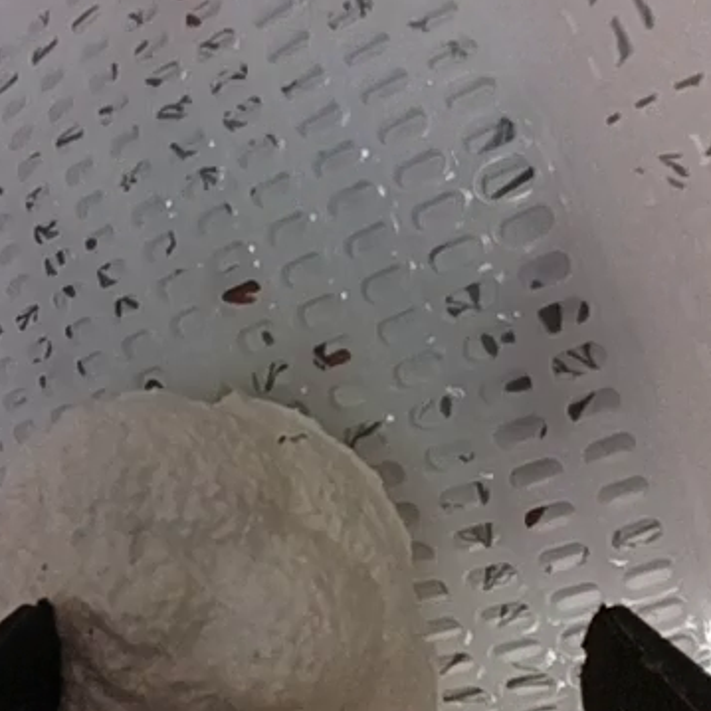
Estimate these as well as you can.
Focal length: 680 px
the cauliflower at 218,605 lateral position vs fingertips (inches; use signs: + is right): -0.6
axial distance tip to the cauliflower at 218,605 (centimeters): 0.6
